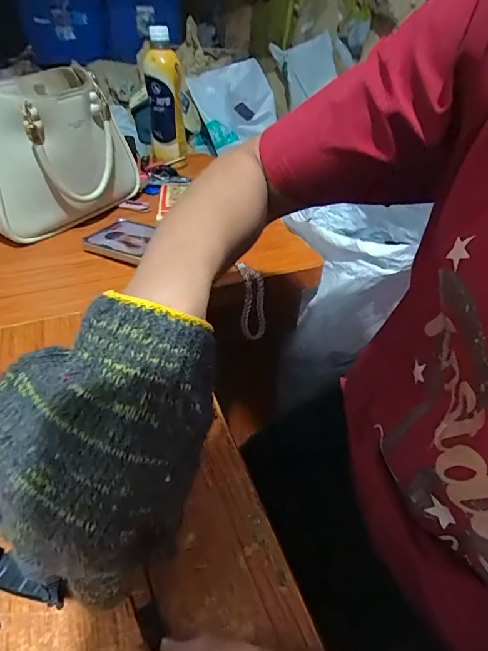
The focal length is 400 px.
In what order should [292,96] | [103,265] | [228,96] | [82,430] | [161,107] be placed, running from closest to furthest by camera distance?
1. [82,430]
2. [103,265]
3. [161,107]
4. [228,96]
5. [292,96]

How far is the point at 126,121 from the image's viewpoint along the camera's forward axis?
1.773 m

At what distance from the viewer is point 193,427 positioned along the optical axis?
0.533 ft

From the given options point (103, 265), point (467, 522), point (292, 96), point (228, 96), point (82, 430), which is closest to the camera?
point (82, 430)

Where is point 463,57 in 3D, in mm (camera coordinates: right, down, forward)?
(104, -126, 190)

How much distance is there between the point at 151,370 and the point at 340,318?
15.59 inches

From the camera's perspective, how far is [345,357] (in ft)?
1.884

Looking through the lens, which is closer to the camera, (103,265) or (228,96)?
(103,265)

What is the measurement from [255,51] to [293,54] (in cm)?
22.5

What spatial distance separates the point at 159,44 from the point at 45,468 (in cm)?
70.9

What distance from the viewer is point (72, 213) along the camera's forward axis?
535 mm

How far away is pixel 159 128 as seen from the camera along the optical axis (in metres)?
0.701

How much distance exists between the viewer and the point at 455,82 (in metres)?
0.199

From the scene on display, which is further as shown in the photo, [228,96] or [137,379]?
[228,96]

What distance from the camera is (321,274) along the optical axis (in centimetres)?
51.9

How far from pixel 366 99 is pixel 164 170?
49.6cm

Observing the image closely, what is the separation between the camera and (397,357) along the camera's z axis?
32.9cm

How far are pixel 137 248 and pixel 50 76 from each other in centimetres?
27.3

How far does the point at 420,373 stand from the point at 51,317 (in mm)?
342

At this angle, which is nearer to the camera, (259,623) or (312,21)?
(259,623)

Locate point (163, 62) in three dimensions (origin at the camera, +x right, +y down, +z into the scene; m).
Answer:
(-0.127, -0.415, 0.633)

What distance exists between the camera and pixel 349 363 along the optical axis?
0.578m

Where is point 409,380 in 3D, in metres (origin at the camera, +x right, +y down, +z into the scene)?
(0.128, 0.043, 0.310)
